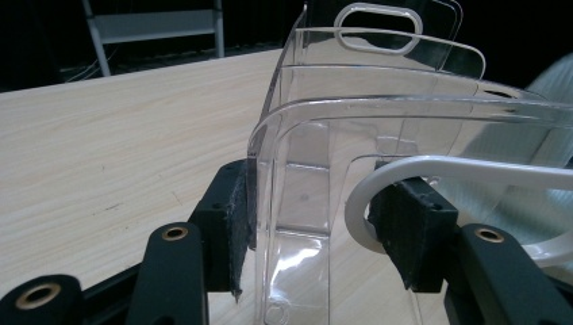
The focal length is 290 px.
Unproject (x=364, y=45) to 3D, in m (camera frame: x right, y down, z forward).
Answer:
(0.073, -0.111, 0.276)

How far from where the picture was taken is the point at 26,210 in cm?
21.7

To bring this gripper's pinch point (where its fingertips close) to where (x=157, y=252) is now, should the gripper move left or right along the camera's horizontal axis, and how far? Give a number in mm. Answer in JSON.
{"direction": "left", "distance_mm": 37}

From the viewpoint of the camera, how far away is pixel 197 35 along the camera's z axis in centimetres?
222.5

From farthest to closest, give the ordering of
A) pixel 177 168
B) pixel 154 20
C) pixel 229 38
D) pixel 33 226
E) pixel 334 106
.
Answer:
pixel 229 38, pixel 154 20, pixel 177 168, pixel 33 226, pixel 334 106

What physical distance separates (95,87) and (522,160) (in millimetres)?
445

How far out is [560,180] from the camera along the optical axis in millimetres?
76

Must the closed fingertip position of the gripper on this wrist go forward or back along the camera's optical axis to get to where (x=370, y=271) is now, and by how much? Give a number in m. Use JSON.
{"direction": "forward", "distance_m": 0.089}

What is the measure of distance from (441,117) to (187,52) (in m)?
2.438

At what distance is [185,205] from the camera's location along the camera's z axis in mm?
235

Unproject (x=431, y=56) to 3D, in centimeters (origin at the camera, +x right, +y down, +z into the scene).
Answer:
(13.4, -9.8, 26.8)

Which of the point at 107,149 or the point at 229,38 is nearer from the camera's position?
the point at 107,149

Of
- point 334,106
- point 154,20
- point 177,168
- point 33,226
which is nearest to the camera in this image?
point 334,106

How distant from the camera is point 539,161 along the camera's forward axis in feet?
0.278

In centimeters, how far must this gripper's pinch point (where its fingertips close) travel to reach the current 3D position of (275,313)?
10.3

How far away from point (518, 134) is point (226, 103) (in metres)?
0.334

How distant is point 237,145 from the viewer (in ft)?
1.001

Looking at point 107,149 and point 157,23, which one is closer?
point 107,149

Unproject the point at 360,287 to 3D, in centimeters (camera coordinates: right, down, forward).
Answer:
(4.8, 8.2, 19.2)

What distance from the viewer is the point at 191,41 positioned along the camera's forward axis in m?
2.212

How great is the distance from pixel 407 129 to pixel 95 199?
241 millimetres

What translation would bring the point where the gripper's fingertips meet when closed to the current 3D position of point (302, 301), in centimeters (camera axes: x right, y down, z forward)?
(0.0, 7.8, 6.7)

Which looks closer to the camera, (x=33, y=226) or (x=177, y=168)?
(x=33, y=226)

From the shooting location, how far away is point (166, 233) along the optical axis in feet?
0.222

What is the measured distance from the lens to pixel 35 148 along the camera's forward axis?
0.901 ft

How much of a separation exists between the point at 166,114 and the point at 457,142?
1.069 feet

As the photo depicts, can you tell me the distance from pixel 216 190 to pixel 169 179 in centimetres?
19.4
